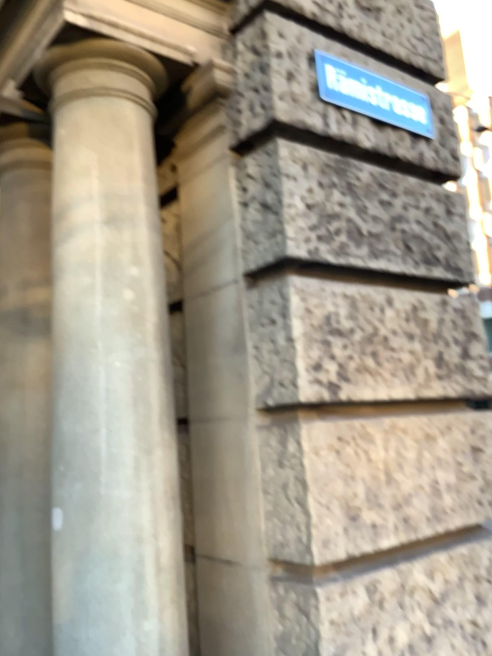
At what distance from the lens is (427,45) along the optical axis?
2.93m

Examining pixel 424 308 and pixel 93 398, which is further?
pixel 424 308

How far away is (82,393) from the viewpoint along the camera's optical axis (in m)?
1.94

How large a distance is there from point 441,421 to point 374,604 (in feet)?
2.52

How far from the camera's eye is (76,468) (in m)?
1.92

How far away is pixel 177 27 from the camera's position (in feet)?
7.64

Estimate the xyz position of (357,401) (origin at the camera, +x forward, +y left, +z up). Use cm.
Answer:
(232, -41, -27)

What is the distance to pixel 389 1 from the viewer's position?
2852mm

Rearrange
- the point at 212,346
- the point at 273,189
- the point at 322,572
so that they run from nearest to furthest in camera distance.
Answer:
the point at 322,572
the point at 273,189
the point at 212,346

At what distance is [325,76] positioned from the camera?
2457 mm

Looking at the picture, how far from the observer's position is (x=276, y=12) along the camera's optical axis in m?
2.44

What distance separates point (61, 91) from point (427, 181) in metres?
1.59

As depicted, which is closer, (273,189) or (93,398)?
(93,398)

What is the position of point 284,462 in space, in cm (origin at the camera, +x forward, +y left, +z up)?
(212, -13, -45)

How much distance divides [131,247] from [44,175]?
0.85 m

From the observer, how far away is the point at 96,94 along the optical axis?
217 cm

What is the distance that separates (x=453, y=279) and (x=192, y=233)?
116 centimetres

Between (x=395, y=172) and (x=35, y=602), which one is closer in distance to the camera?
(x=35, y=602)

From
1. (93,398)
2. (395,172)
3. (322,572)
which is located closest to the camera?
(93,398)

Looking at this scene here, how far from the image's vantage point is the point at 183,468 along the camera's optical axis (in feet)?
8.14

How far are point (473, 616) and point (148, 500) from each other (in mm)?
1395

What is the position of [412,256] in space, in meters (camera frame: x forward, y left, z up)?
(2.63, -0.70, 0.30)

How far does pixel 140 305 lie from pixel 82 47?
0.93 metres
